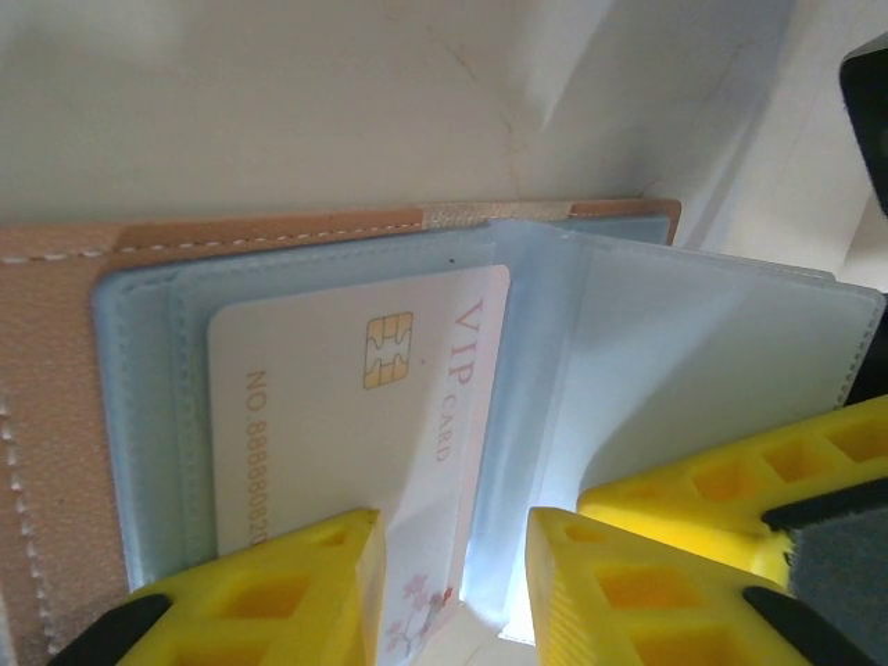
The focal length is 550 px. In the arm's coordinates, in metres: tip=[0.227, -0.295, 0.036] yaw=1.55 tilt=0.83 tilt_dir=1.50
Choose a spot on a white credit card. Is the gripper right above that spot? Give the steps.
White credit card: at (350, 394)
Spot straight below the gripper: (403, 499)
Offset right in the image ≈ -0.009 m
Offset up in the image ≈ 0.028 m
Image right, in the arm's axes = (cos(yaw), sin(yaw)) = (cos(1.55), sin(1.55)) = (0.021, 1.000)
Image up, in the arm's axes = (-sin(yaw), cos(yaw)) = (-1.000, 0.021)
Move = offset right * image right + offset up * image up = -0.009 * (0.021, 1.000) + 0.028 * (-1.000, 0.021) = (-0.028, -0.008) m
Target = tip + move = (0.227, -0.295) + (-0.028, -0.008) = (0.199, -0.303) m
Distance to move = sqrt((-0.028)^2 + (-0.008)^2) = 0.029 m
Lined up (within 0.02 m)? 0.029 >= 0.02, so no
